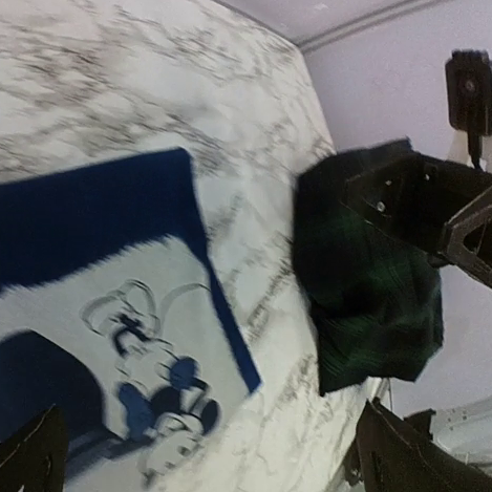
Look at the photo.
Under 240 mm from my fingertips to the cloth @ (371, 287)?
No
